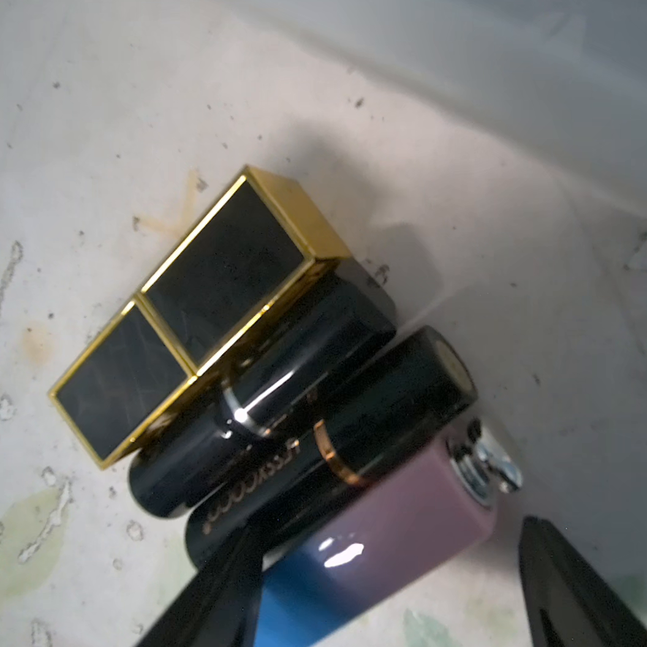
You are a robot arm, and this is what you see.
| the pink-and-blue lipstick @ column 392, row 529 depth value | 90 millimetres |
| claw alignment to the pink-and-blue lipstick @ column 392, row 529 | 2 millimetres right, then 7 millimetres up |
